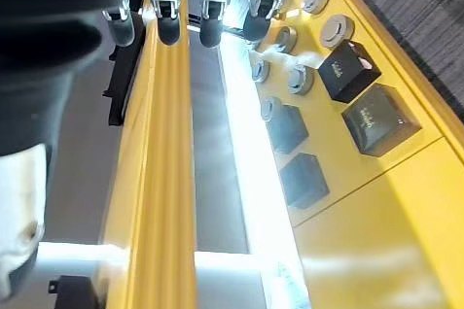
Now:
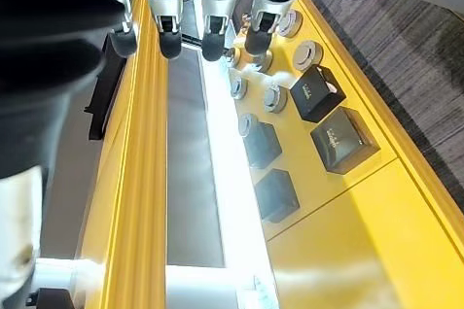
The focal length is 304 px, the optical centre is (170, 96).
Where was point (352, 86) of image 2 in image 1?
[389, 62]
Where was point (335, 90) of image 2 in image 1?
[369, 66]
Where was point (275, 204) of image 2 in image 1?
[302, 189]
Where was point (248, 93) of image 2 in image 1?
[270, 76]
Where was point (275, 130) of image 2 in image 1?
[301, 113]
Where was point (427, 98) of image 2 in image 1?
out of view
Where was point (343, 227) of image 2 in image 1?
[379, 213]
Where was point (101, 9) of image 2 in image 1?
on the gripper
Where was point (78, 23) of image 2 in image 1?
on the gripper
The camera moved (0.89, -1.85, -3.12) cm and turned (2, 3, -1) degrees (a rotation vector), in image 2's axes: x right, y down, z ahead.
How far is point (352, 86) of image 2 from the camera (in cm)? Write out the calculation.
Match in image 1: (389, 62)
Lens distortion: small
Without the rotation = (389, 62) rotated by (-2, -3, 1) degrees = (366, 77)
Parallax in x = 366 - 352 = 14 px
Pixels from centre = 366 - 170 = 196 px
Depth = (focal length * move right - pixels from centre * move ahead) / parallax = (304 * 0.89 - 196 * (-3.12)) / 14 = (270.56 - (-611.52)) / 14 = 882.08 / 14 = 63.0 cm
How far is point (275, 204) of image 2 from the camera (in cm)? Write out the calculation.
Match in image 1: (302, 189)
Lens distortion: small
Without the rotation = (302, 189) rotated by (-2, -3, 1) degrees = (283, 201)
Parallax in x = 283 - 275 = 8 px, too small to triangulate
Estimated depth ≈ 75.4 cm
